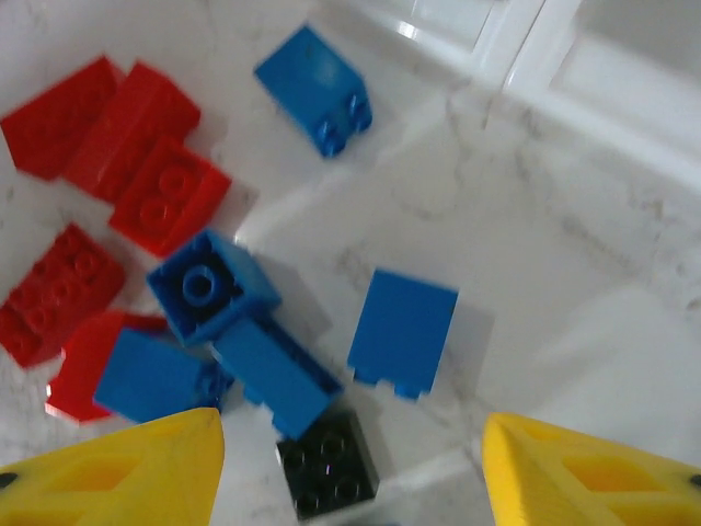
To reach the blue lego at (305, 76), the hand has to go left.
Along the gripper's pointing direction, the small blue brick at (408, 312) lies ahead of the fingertips by 0.065 m.
From the lens, the blue lego at (305, 76) is about 0.177 m away.
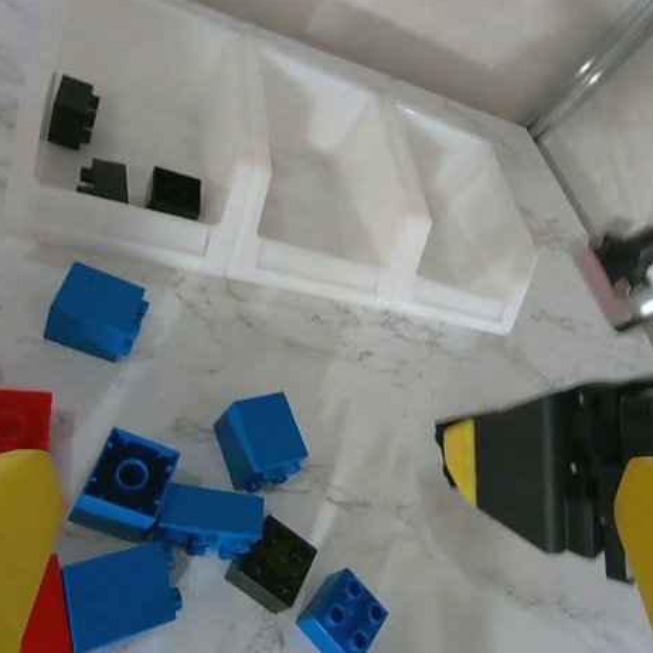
To reach the red lego at (9, 419), the hand has to go left.
Along the gripper's pointing direction, the red lego at (9, 419) lies ahead of the fingertips by 0.113 m.
From the lens, the blue brick at (122, 595) is about 0.215 m away.
